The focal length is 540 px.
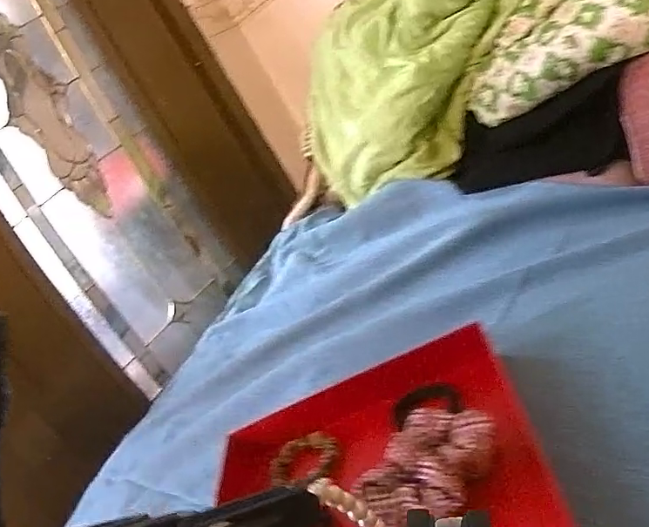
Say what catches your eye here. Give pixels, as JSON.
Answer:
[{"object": "pearl necklace", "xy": [343, 509]}, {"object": "glass door", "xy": [41, 116]}]

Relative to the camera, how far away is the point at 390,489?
30.6cm

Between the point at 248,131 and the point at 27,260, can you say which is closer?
the point at 27,260

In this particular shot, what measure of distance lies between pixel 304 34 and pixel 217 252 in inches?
20.74

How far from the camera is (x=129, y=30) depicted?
3.594ft

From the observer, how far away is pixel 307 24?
1.121 metres

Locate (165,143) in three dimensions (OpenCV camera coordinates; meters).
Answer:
(-0.360, -0.278, 1.147)

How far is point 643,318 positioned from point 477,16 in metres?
0.471

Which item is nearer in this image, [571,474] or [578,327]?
[571,474]

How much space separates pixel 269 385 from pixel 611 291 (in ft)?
1.113

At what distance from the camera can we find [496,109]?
0.648 meters

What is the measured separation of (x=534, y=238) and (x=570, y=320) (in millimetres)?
150

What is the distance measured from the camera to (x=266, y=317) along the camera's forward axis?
69.1 cm

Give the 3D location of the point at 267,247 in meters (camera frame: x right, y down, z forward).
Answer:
(-0.138, -0.040, 1.283)

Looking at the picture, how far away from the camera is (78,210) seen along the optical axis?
3.350 ft

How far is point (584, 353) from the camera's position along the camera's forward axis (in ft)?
1.168

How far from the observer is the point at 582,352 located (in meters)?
0.357

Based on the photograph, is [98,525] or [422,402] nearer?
[98,525]
